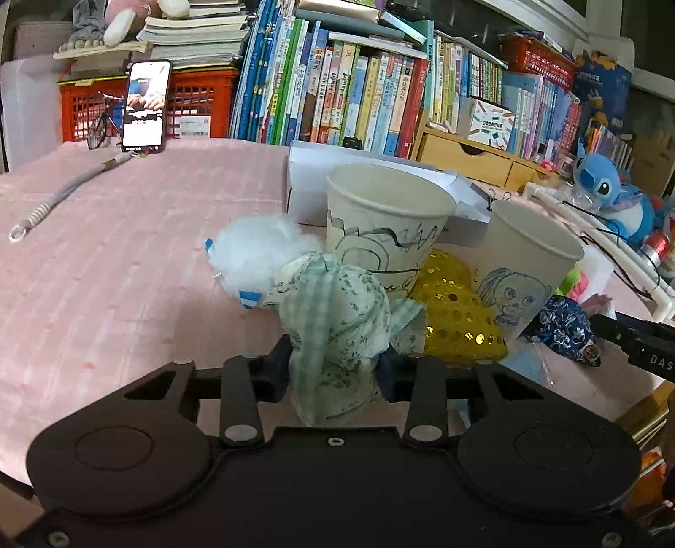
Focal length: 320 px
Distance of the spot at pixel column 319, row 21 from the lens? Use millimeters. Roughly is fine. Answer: 454
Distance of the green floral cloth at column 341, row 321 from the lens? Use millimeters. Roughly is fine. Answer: 121
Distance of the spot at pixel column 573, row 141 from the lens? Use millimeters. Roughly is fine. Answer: 633
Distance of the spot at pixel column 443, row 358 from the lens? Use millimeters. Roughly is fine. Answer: 173
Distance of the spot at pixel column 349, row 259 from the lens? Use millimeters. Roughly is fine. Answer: 171
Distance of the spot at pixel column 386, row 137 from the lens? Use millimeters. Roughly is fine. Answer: 619
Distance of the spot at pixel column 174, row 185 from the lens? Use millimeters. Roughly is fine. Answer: 329
